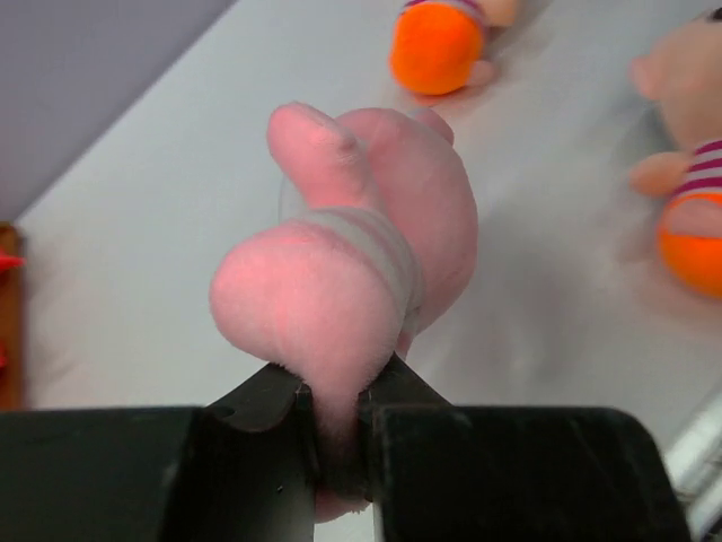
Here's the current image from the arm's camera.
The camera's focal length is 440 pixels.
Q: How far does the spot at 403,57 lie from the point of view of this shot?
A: 368 mm
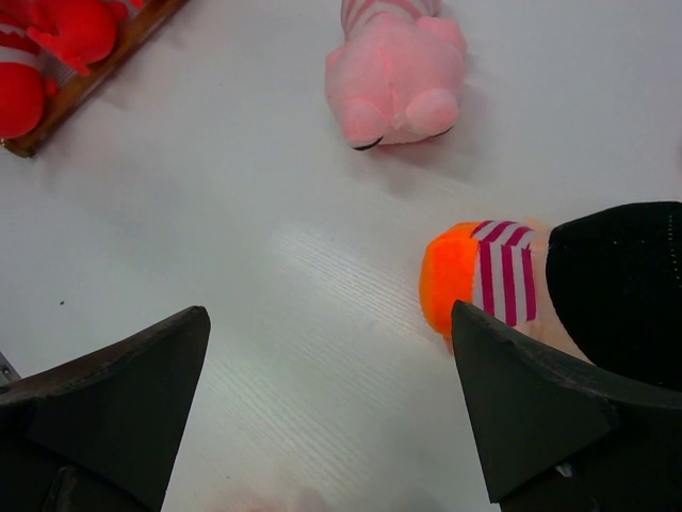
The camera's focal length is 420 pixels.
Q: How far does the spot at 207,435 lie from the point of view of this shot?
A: 347 mm
